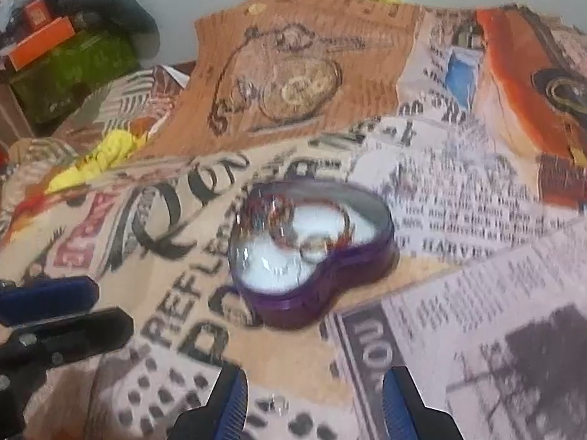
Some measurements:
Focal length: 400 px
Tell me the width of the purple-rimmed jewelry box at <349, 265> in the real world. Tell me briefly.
Roughly 0.096 meters.
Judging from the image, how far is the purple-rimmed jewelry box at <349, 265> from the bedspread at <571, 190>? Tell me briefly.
Close to 0.198 meters.
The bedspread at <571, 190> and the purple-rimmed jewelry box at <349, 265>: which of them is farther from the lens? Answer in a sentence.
The bedspread is more distant.
